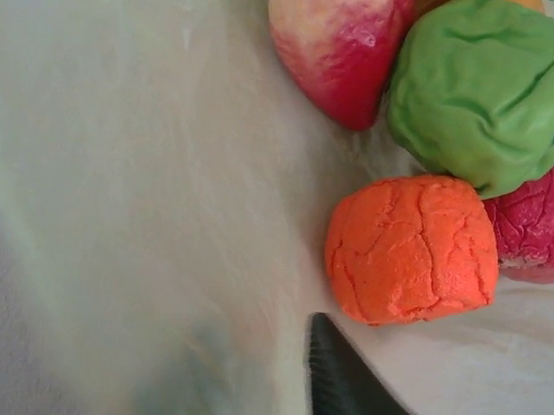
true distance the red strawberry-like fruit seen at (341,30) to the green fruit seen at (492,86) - 5 centimeters
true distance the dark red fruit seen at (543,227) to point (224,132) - 14 centimeters
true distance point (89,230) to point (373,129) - 13 centimeters
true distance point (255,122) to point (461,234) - 8 centimeters
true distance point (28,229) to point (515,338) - 26 centimeters
